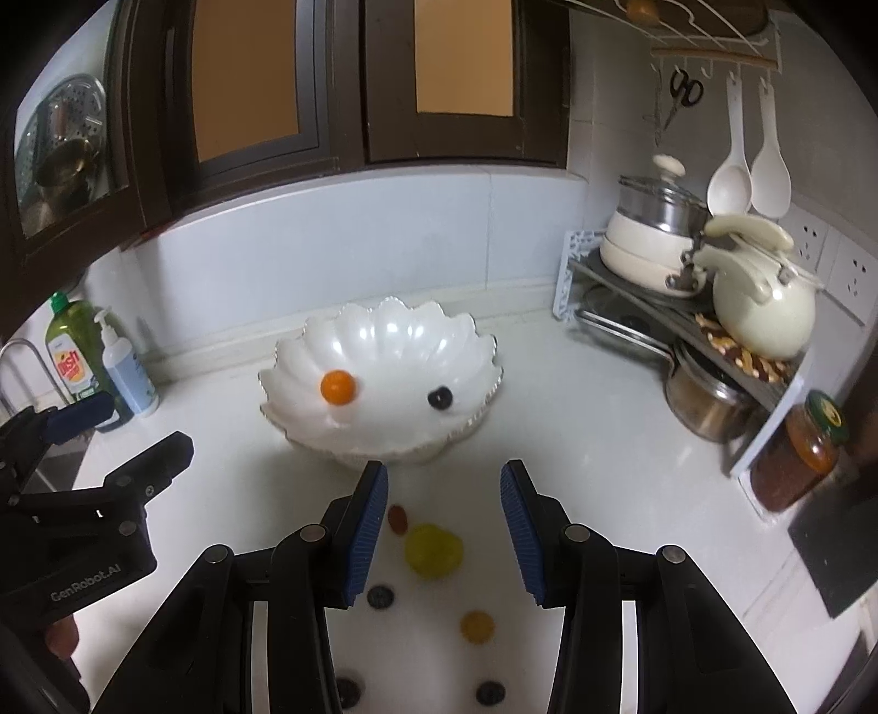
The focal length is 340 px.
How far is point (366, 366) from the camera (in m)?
0.469
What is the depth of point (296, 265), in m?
0.441
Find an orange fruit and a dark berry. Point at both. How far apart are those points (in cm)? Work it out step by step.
Orange fruit: at (336, 385), depth ≈ 39.2 cm
Dark berry: at (440, 397), depth ≈ 39.0 cm
Difference in the image plane ≈ 12.5 cm
Depth difference = 39.2 - 39.0 = 0.2 cm
Straight-line distance = sqrt(difference in the image plane^2 + depth difference^2) = sqrt(12.5^2 + 0.2^2) = 12.5 cm
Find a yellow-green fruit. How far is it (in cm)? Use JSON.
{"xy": [434, 551], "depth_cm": 23.9}
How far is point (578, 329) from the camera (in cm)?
55.7
